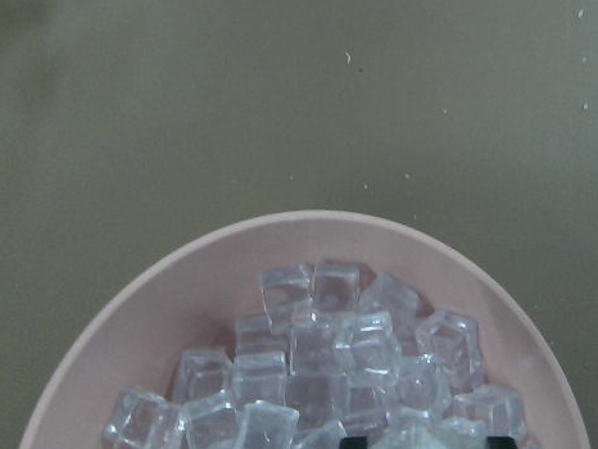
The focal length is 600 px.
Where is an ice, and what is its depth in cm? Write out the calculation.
Location: (144, 427)
Opposite edges: (108, 422), (181, 422)
Size in the image = 181 - 108 = 73 px
True size ≈ 2.9 cm
Distance from the camera = focal length × true size / size in the image = 600 × 2.9 / 73 = 23.8 cm
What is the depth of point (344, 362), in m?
0.252
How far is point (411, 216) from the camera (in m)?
0.343
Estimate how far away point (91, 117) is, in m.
0.342
